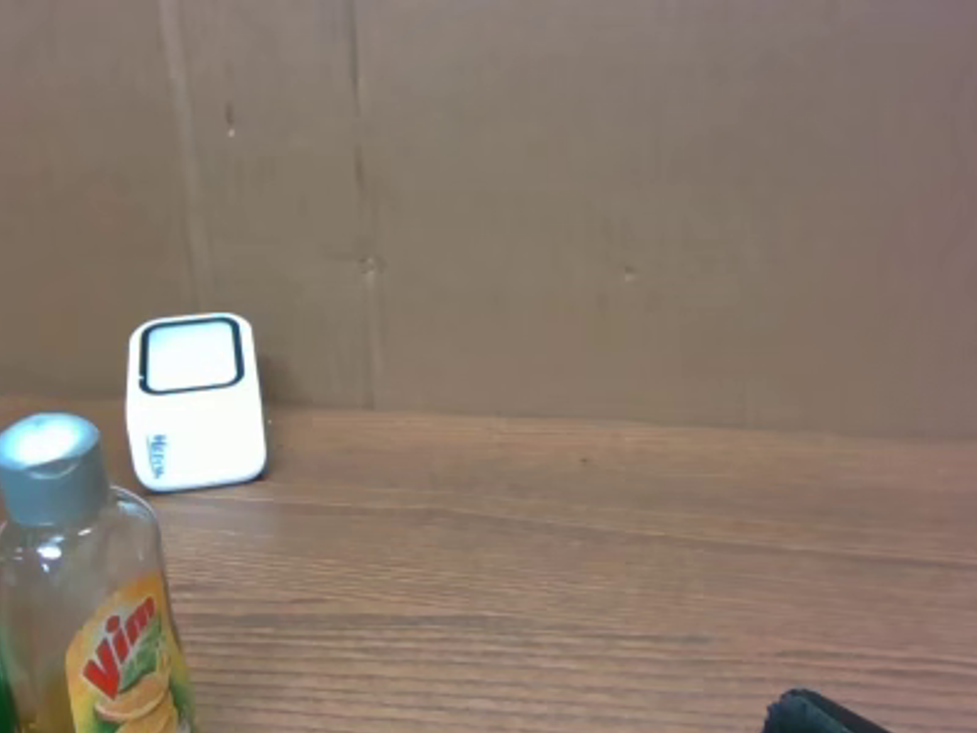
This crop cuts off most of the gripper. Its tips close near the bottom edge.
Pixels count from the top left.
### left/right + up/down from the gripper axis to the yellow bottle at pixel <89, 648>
9.3 cm left; 9.2 cm down

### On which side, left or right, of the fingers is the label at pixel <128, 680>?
Left

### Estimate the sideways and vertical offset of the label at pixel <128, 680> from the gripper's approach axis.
8.5 cm left; 11.0 cm down

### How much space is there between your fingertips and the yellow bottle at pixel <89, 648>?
18.2 cm

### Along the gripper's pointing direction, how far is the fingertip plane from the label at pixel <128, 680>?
13.1 cm

